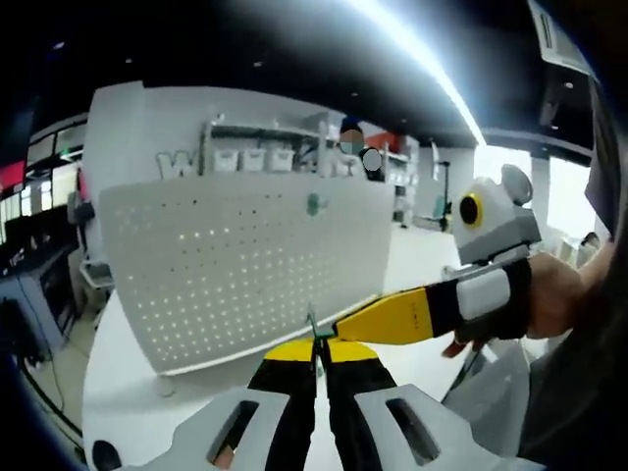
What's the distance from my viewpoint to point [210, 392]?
about 28 cm
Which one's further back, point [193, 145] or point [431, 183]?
point [431, 183]
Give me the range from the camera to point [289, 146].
about 301 cm
